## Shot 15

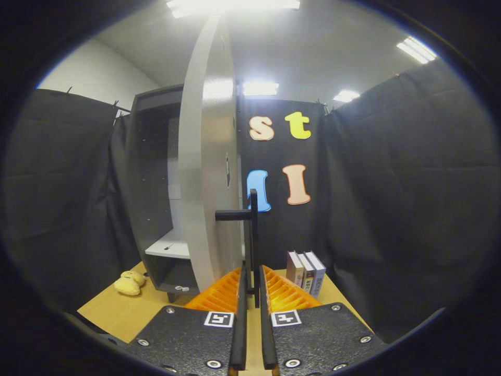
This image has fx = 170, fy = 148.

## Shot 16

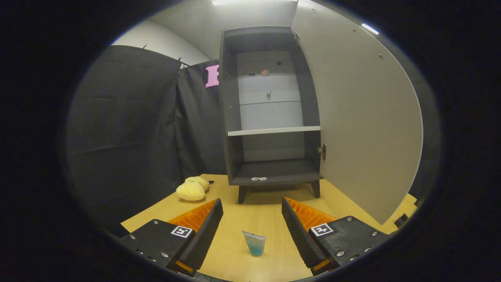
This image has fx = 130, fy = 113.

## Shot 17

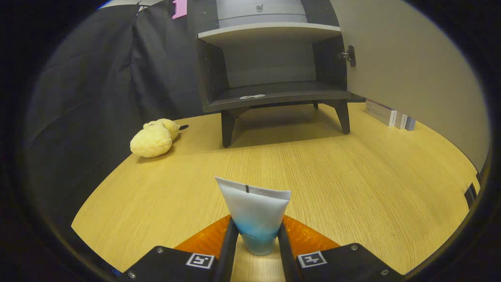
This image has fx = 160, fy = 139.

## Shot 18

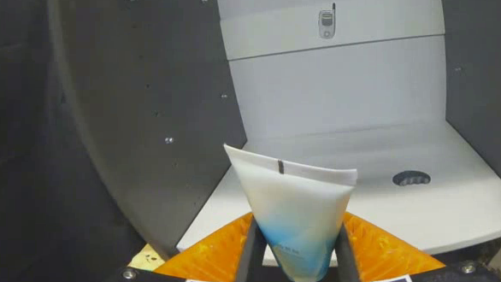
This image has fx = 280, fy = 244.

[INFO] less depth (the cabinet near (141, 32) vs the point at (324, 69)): The cabinet near (141, 32)
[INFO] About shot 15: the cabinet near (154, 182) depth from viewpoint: 61.0 centimetres
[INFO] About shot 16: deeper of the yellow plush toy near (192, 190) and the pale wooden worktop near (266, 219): The yellow plush toy
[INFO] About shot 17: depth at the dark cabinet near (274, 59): 47.8 centimetres
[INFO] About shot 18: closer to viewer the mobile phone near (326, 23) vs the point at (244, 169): The point at (244, 169)
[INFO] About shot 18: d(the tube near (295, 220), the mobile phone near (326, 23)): 34.4 centimetres
